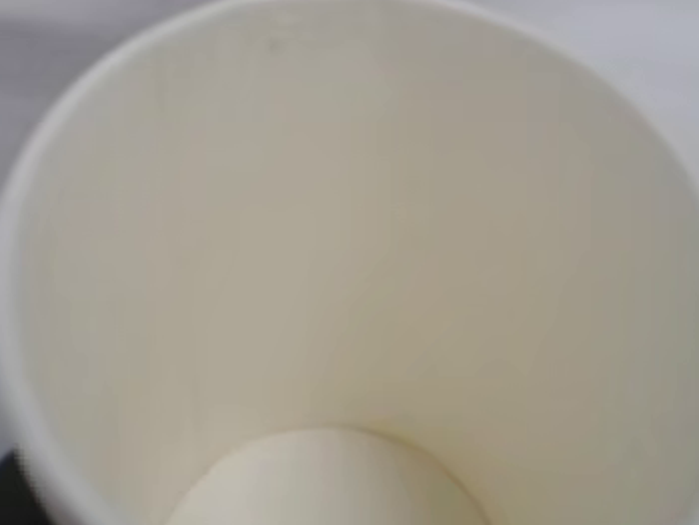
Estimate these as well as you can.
- Camera distance of point x=91, y=35?
A) 7.8 cm B) 27.6 cm C) 14.6 cm
- B)
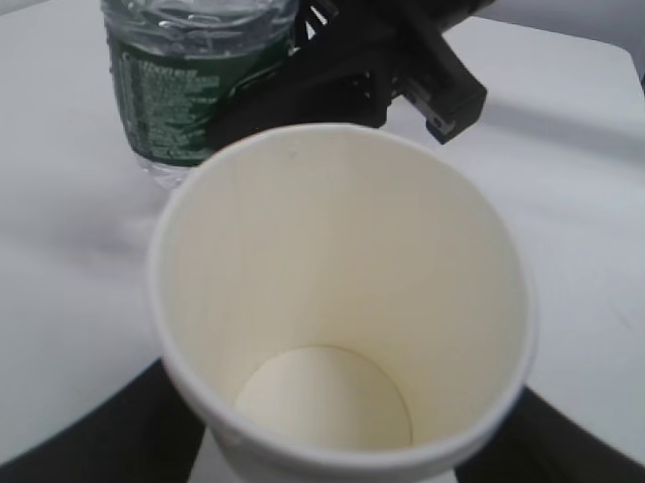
- Camera distance of point x=324, y=383?
A) 30.4 cm B) 15.3 cm
- B)
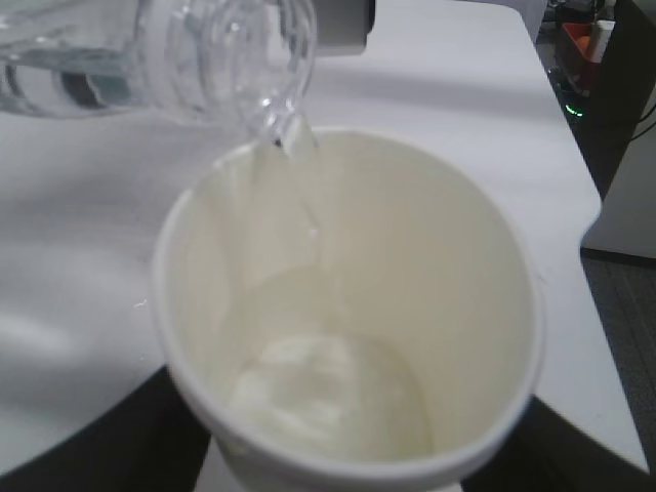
- Camera distance of point x=153, y=137?
A) 18.7 cm B) 30.4 cm
- B)
